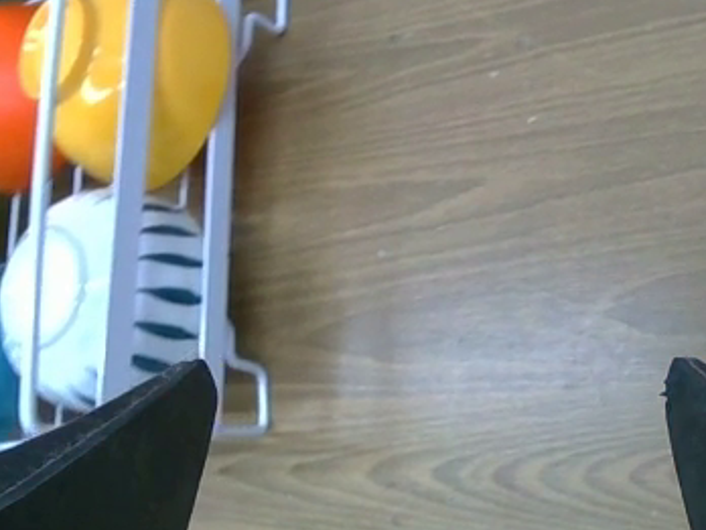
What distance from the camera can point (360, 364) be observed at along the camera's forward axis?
1.290ft

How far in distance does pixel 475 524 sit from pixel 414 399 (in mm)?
64

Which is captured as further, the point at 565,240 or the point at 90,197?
the point at 90,197

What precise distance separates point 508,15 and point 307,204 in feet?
0.46

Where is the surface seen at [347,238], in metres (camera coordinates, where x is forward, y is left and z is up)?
(0.412, 0.002, 0.013)

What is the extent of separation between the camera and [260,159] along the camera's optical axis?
0.46 metres

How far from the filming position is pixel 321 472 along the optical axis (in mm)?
393

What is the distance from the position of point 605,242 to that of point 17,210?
0.35 m

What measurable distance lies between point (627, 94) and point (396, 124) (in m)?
0.12

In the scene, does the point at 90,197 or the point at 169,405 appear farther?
the point at 90,197

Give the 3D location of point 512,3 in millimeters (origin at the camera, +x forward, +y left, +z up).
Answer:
(385, -78, 128)

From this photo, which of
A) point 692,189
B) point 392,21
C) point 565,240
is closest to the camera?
point 692,189

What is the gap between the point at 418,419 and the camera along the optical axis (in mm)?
369

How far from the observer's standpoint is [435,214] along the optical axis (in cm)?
38.6

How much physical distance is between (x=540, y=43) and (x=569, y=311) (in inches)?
5.12

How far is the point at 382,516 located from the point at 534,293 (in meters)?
0.13

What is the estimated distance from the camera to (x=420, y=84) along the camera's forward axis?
40.5 cm

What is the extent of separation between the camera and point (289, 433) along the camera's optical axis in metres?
0.41

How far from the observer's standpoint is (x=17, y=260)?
1.277 feet

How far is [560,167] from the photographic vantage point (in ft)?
1.16

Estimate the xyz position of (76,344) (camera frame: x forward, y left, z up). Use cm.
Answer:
(36.8, 12.0, -3.5)

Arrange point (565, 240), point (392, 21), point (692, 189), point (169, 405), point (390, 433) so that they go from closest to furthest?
point (169, 405) → point (692, 189) → point (565, 240) → point (390, 433) → point (392, 21)
